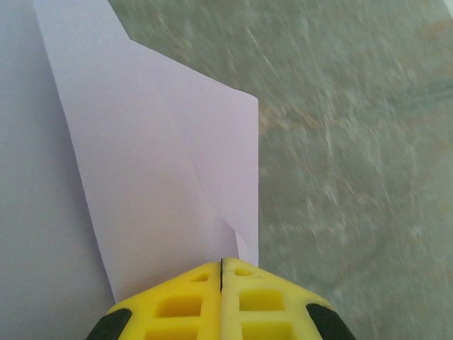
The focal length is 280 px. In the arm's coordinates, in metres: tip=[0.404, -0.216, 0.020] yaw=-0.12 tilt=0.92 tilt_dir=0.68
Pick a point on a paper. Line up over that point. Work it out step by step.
Paper: at (163, 170)
Going straight down, the gripper lands at: (212, 270)
Error right in the image ≈ -0.019 m
Error up in the image ≈ 0.035 m
Image right, in the arm's axes = (cos(yaw), sin(yaw)) = (cos(-0.12), sin(-0.12)) = (0.993, -0.120)
Image up, in the arm's axes = (-sin(yaw), cos(yaw)) = (0.120, 0.993)
Move = error right * image right + error up * image up = -0.019 * (0.993, -0.120) + 0.035 * (0.120, 0.993) = (-0.015, 0.037) m
Target = tip + move = (0.404, -0.216) + (-0.015, 0.037) = (0.389, -0.179) m
Distance to move = sqrt((-0.015)^2 + 0.037^2) = 0.040 m
Lined up before the move (within 0.02 m)? 0.040 >= 0.02, so no
